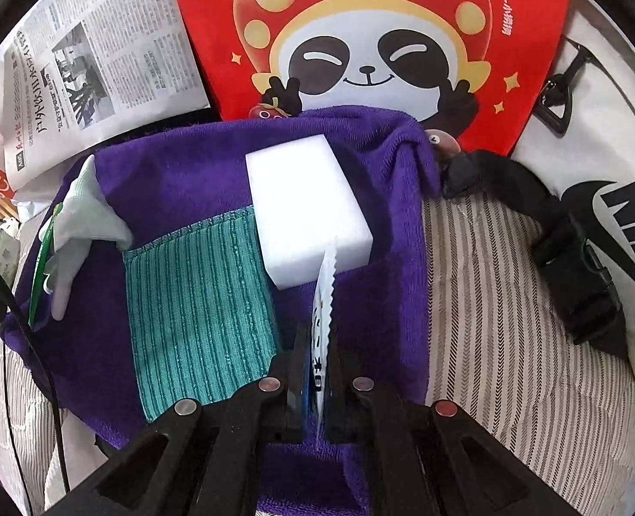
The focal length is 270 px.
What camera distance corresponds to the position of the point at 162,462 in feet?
0.138

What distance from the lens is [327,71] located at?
0.132 metres

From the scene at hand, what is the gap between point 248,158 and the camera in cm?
14.9

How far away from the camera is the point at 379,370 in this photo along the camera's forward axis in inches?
4.55

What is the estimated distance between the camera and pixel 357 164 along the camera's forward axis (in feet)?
0.534

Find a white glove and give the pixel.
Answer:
[80, 224]

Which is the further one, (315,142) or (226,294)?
(315,142)

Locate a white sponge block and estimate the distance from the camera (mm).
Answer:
[306, 216], 125 mm

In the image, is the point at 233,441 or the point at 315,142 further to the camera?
the point at 315,142

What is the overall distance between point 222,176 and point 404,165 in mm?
127

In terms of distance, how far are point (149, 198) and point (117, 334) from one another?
0.111 metres

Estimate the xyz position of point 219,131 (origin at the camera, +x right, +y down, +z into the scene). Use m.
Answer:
(-0.070, -0.091, 0.167)

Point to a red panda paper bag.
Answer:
(375, 47)

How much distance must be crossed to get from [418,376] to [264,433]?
6.0 cm

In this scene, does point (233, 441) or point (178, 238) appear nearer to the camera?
point (233, 441)

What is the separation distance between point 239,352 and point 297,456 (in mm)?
59

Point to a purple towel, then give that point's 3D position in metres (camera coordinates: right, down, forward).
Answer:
(188, 177), at (-0.102, -0.065, 0.187)

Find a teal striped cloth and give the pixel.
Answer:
[197,311]

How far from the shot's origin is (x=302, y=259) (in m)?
0.118

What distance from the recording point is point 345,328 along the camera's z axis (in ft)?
0.424

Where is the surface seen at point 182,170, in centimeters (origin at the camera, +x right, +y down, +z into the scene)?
(-10.9, -7.2, 18.8)

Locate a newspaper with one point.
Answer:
(93, 68)

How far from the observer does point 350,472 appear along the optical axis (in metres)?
0.080
